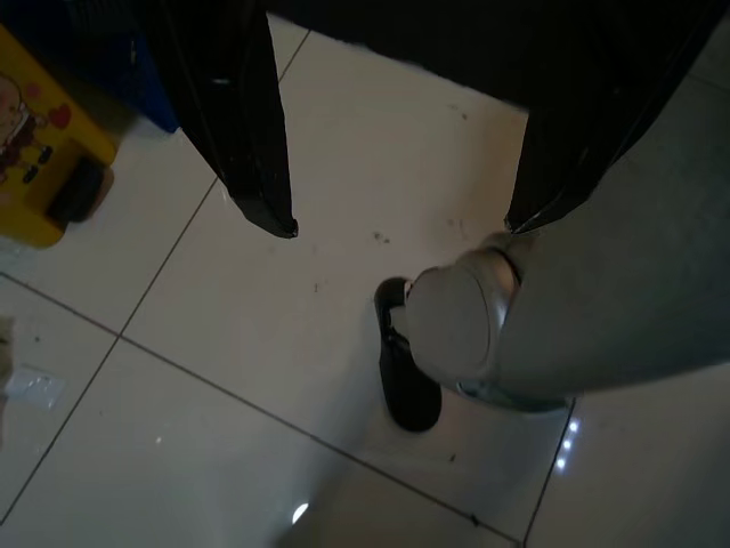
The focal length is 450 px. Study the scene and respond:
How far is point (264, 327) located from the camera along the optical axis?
0.596 m

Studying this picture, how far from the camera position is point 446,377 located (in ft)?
0.965

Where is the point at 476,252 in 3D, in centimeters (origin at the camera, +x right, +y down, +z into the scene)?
(6.3, -1.9, 25.5)

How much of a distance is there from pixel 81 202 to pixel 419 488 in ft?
1.947

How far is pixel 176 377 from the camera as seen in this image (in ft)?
1.908

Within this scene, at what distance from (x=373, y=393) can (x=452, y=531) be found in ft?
0.603

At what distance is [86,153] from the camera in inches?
24.71

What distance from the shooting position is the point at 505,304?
0.725 feet

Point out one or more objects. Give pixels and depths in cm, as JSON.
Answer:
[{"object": "tiled floor", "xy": [227, 377], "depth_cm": 58.1}]

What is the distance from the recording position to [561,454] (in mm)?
556

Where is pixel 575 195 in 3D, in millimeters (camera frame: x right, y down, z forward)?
(41, -18, 87)

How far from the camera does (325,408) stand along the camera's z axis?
568mm

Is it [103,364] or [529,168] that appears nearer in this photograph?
[529,168]

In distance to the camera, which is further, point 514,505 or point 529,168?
point 514,505

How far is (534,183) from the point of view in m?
0.098

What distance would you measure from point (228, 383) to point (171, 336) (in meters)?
0.102
